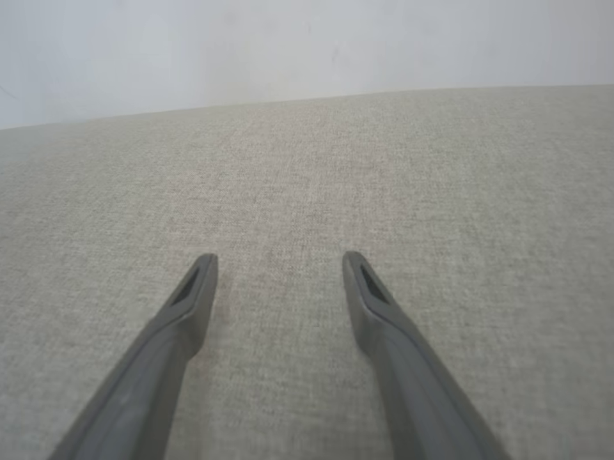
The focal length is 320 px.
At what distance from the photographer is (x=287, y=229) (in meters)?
0.125

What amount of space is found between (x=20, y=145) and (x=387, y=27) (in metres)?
0.381

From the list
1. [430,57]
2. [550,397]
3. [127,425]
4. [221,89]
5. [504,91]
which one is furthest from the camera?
[221,89]

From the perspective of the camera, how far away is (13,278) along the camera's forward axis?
4.77 inches

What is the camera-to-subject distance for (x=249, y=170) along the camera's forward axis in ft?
0.533

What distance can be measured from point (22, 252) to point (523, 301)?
19.5 cm

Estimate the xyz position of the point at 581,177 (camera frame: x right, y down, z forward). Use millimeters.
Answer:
(112, -21, 131)

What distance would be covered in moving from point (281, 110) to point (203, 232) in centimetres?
14.1

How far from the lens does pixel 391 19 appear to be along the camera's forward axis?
352 mm

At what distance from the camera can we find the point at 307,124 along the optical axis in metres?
0.204

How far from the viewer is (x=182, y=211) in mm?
141

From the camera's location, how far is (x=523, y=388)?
0.251ft

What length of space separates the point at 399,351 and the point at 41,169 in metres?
0.240

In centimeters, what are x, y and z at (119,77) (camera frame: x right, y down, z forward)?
(-27.3, -22.3, 43.7)

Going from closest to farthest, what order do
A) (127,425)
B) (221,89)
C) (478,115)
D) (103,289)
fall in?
(127,425) < (103,289) < (478,115) < (221,89)

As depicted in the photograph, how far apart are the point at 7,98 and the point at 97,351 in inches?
24.93

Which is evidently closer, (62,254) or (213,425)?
(213,425)

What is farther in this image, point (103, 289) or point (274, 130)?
point (274, 130)

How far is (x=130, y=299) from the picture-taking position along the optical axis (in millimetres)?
108

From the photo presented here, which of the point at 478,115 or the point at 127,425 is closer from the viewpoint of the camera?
the point at 127,425

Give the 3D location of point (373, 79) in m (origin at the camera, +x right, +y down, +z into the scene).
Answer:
(0.082, -0.188, 0.394)

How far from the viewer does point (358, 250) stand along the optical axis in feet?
0.371

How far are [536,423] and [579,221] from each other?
7.7 cm
